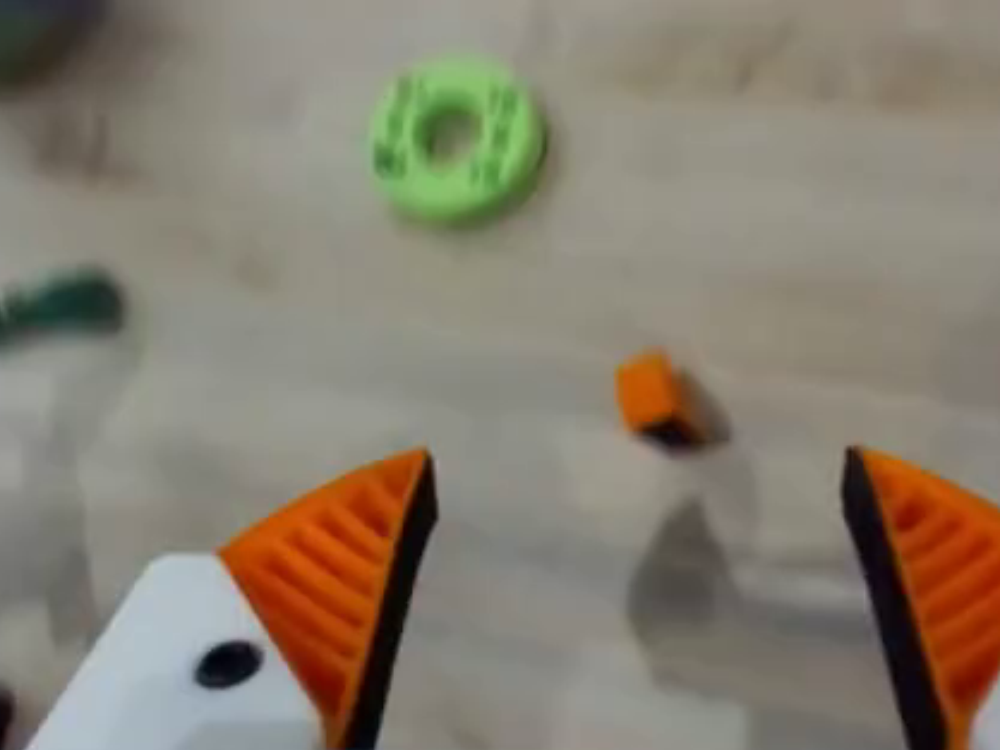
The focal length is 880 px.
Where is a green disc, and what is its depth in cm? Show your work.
Location: (456, 132)
Opposite edges: (370, 141), (543, 141)
Size in pixels = 543 - 370 = 173 px
Actual size ≈ 8.9 cm
Depth = focal length · actual size / size in pixels = 880 · 8.9 / 173 = 45.3 cm
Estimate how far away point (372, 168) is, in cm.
44.1
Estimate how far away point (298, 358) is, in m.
0.454
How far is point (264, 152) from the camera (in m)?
0.480
